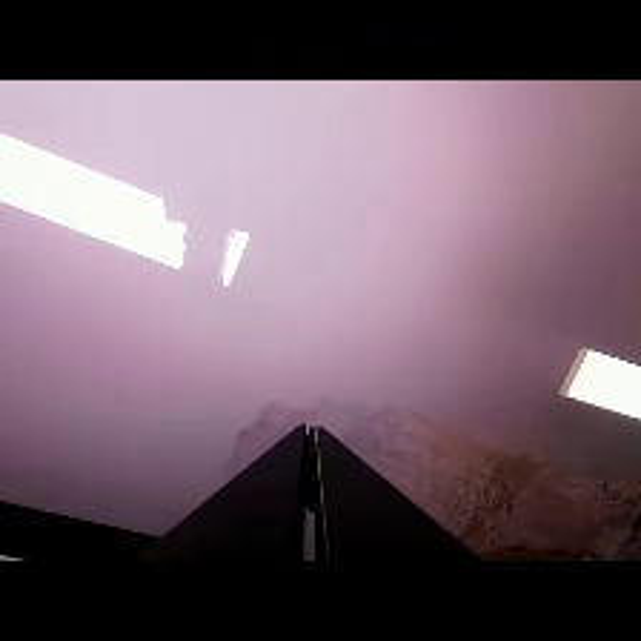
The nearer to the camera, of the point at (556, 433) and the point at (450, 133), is the point at (450, 133).
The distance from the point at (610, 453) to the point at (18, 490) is 40.0 centimetres.
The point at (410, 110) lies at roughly 38.8 centimetres from the camera.
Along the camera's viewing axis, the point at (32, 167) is 37.5 centimetres out.
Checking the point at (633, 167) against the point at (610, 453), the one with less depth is the point at (633, 167).
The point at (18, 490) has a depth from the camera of 44.4 centimetres.
